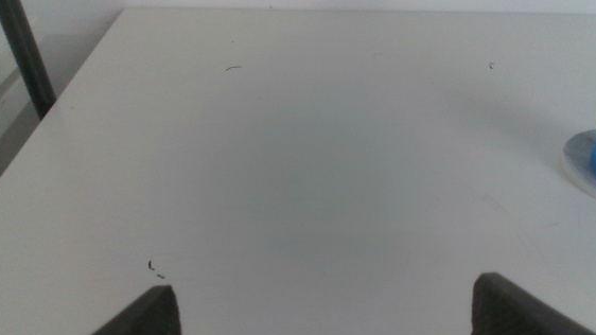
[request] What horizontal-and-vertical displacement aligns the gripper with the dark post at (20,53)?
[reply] 235 millimeters left / 31 millimeters up
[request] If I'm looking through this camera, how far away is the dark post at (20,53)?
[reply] 380 millimeters
